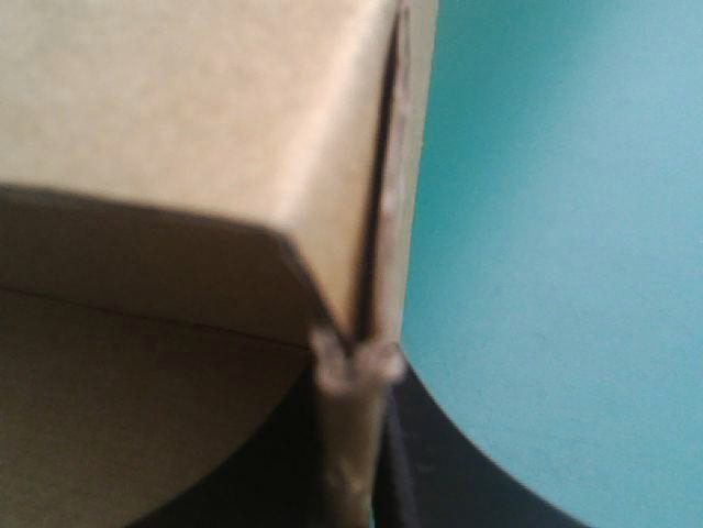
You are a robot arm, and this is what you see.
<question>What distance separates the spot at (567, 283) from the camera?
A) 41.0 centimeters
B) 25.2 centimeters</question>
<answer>B</answer>
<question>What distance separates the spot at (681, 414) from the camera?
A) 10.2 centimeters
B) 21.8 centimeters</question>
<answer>B</answer>
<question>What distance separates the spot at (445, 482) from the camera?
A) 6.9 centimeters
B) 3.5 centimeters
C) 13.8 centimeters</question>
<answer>A</answer>
